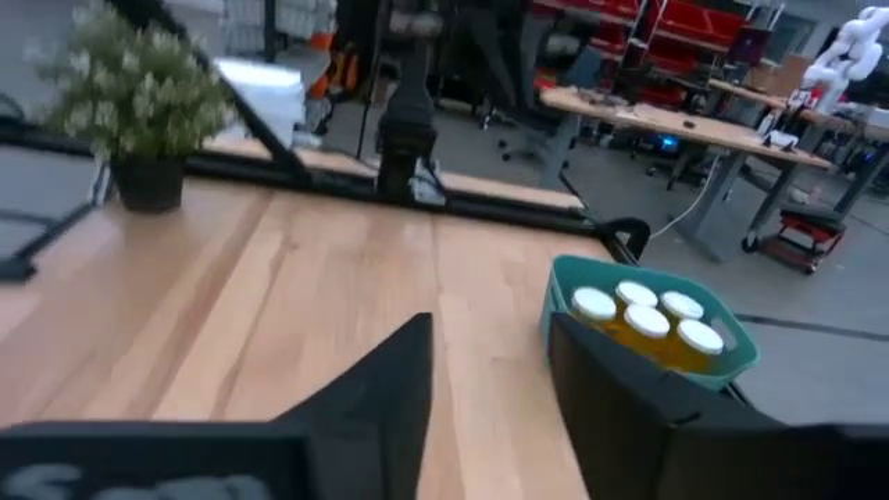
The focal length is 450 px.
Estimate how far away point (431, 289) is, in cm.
54.6
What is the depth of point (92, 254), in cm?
46.7
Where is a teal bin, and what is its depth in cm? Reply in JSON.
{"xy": [575, 271], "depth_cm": 52.3}
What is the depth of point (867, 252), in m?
3.635
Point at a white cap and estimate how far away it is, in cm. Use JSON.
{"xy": [702, 339], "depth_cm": 45.5}
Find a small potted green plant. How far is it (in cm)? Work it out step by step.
Pixel: (140, 103)
Opposite edges: (90, 143), (191, 47)
Span in the image = √((191 − 90)² + (143 − 47)²) = 139 px
Physical span ≈ 14.3 cm
Distance = focal length × physical span ÷ span in the image = 450 × 14.3 ÷ 139 = 46.3 cm
